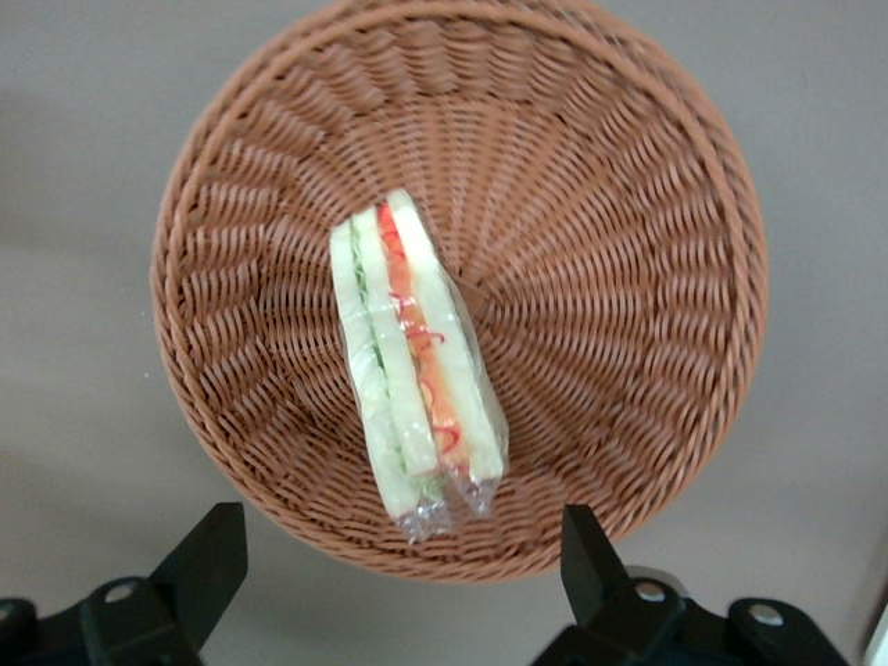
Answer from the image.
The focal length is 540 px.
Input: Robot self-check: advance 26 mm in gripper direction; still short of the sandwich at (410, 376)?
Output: Yes.
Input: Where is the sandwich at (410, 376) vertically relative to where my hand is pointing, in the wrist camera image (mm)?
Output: Up by 28 mm.
